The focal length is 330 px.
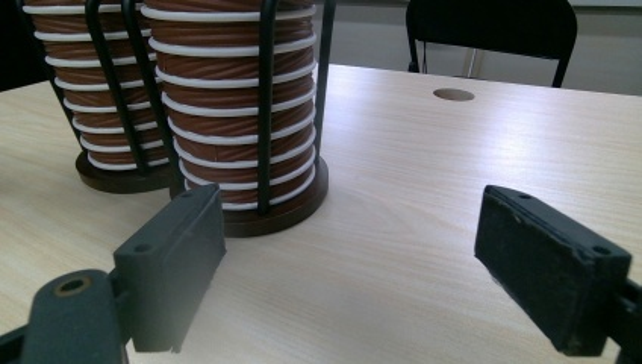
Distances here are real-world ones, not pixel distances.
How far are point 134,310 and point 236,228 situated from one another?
123 mm

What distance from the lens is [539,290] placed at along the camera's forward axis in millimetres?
76

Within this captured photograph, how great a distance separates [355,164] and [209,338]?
0.550 ft

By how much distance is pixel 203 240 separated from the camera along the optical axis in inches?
3.34

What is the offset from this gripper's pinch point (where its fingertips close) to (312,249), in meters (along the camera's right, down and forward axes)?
(-0.013, 0.029, 0.073)

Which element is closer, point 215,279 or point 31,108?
point 215,279

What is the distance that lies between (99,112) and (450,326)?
23.6 centimetres

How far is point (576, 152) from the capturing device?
0.286 meters

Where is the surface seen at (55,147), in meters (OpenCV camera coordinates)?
(-0.237, -0.031, 0.291)

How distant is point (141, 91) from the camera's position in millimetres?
210

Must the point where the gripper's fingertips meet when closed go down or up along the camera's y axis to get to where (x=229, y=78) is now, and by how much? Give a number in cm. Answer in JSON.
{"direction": "up", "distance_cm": 5.7}

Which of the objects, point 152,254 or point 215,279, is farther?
point 215,279

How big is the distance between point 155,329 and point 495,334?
138 mm

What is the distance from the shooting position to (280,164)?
187 millimetres

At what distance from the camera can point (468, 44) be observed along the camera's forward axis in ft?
3.007

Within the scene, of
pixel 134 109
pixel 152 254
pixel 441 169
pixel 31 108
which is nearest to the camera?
pixel 152 254

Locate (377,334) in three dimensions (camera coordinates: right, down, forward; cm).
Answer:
(2.5, 6.6, 14.2)

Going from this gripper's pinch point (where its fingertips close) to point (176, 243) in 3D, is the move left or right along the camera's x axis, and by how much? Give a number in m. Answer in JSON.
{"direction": "left", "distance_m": 0.040}

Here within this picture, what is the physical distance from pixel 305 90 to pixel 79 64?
0.135 m

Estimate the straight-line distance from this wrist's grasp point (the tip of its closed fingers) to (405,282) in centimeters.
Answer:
7.6

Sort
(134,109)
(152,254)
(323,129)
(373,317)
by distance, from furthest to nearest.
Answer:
(323,129), (134,109), (373,317), (152,254)

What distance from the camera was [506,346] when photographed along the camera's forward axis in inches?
5.42

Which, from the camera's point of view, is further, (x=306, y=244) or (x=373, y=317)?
(x=306, y=244)

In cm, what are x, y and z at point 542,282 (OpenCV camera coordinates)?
(5.2, 2.3, 7.5)

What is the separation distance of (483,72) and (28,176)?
1.553 meters

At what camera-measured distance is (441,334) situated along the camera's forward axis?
0.142m

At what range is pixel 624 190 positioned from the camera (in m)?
0.237
